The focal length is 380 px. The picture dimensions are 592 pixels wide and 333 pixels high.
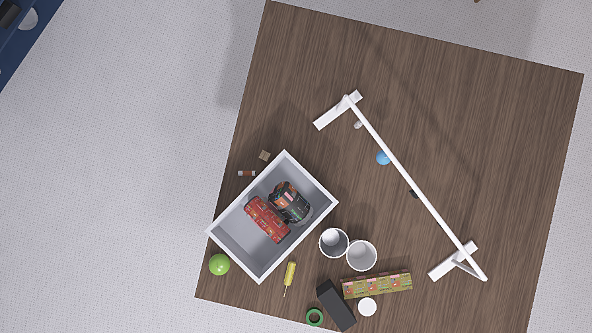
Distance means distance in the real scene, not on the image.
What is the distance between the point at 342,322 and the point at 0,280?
1.824 meters

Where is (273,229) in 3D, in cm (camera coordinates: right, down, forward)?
(-5.7, 16.1, 98.2)

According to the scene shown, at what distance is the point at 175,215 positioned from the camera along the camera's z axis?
191.5cm

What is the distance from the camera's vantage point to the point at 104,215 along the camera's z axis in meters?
1.915

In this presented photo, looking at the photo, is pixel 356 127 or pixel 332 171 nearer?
pixel 356 127

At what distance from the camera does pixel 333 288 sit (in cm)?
103.4

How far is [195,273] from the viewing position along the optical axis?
1.909 metres

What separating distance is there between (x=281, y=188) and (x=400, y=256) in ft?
1.345

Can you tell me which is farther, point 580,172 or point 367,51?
point 580,172

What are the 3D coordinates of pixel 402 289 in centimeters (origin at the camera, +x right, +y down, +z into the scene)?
(30.0, 34.6, 107.8)

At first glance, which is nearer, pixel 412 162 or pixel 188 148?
pixel 412 162

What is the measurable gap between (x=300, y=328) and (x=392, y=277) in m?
0.990

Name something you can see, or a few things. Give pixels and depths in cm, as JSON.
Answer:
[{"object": "jar", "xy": [291, 203], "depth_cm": 102.1}, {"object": "cup", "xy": [361, 255], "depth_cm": 111.7}, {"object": "screwdriver", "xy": [289, 274], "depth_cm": 109.9}]

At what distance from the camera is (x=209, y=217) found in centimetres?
191.4

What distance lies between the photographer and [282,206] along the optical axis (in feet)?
3.352

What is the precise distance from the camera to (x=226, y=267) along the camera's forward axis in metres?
1.076

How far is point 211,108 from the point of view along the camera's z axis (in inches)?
75.78

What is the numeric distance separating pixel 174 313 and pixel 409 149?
144.4 centimetres
